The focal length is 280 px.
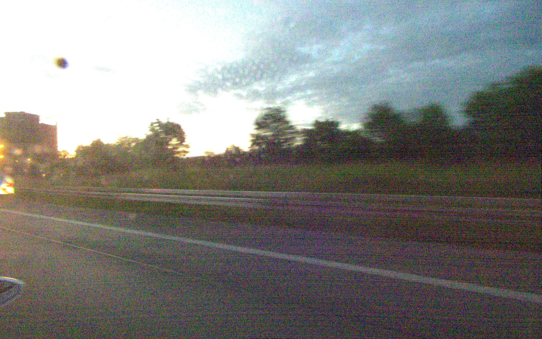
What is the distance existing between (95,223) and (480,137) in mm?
35988

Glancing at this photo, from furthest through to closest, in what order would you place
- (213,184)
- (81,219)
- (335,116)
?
1. (335,116)
2. (213,184)
3. (81,219)

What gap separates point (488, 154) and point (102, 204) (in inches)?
1395

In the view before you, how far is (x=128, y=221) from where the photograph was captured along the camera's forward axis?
376 inches

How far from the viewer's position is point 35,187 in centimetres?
2376

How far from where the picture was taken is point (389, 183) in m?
10.9

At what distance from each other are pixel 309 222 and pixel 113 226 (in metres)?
6.02

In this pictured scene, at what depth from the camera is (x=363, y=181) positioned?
11.6 metres

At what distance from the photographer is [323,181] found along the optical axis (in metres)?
12.9

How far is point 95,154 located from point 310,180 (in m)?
81.8

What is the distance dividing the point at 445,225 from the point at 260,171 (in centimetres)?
1134

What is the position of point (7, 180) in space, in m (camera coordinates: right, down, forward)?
(-20.32, 0.41, 21.35)

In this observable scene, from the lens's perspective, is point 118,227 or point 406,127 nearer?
point 118,227

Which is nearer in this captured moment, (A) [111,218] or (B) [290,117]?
(A) [111,218]

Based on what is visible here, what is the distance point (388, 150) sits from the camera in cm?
3777

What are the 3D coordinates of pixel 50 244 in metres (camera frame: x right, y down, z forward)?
(-5.00, 1.51, 6.27)

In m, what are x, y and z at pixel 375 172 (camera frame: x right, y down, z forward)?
(4.83, -0.09, 12.81)

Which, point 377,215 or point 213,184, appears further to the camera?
point 213,184

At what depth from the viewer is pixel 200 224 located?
8.87 metres

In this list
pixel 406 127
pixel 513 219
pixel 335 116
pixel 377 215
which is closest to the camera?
pixel 513 219

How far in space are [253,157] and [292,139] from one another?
35756mm

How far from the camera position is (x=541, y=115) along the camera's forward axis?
88.7 feet

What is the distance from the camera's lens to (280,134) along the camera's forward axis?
1027 inches
